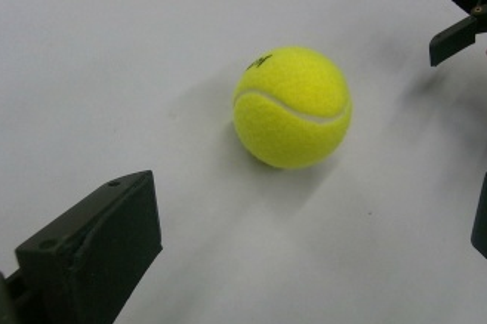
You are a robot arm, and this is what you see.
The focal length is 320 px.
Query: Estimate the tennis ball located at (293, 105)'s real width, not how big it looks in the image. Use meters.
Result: Something like 0.061 meters.
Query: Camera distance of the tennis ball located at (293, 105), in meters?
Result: About 0.152 meters from the camera.
